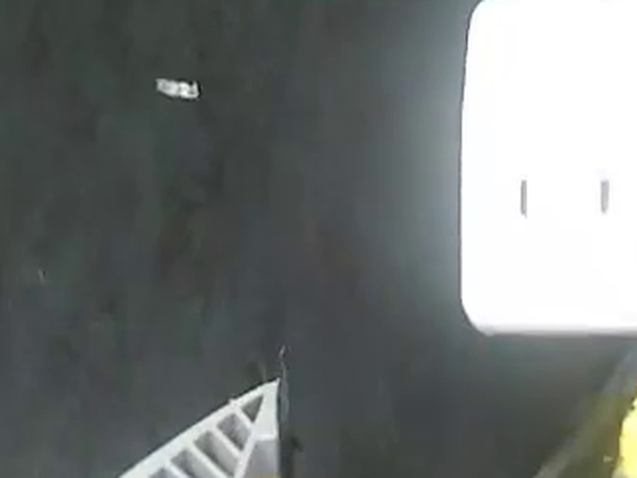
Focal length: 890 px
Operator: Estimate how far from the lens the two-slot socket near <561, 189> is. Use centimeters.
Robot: About 13.9 cm
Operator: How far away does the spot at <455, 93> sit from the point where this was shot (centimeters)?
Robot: About 14.3 cm
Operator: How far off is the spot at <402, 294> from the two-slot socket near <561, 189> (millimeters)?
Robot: About 30 mm
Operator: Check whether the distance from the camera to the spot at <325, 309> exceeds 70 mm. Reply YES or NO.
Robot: YES
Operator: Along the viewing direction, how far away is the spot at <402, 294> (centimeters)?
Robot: About 14.4 cm
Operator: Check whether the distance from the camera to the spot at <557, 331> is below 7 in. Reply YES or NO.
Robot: YES
